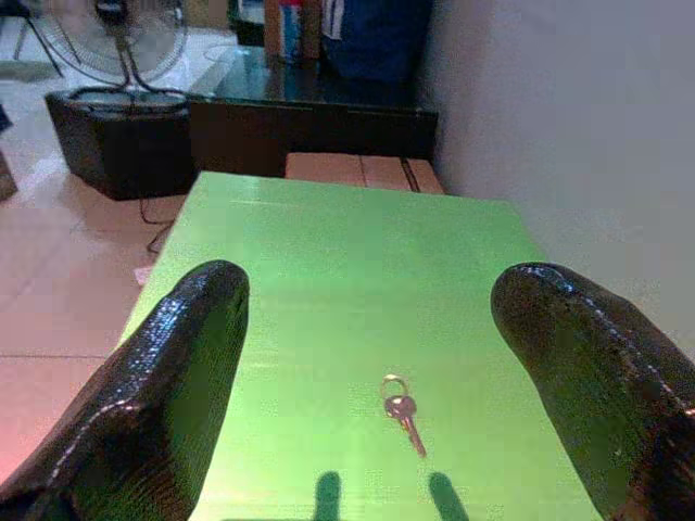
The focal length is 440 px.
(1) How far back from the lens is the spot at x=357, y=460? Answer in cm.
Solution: That's 29.5 cm.
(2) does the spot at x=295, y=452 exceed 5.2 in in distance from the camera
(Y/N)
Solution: Y
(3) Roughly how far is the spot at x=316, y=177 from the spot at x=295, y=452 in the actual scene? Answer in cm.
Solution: It's about 60.3 cm.
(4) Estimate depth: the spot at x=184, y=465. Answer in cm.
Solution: About 6.6 cm.
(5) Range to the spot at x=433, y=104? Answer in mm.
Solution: Estimated at 938 mm.
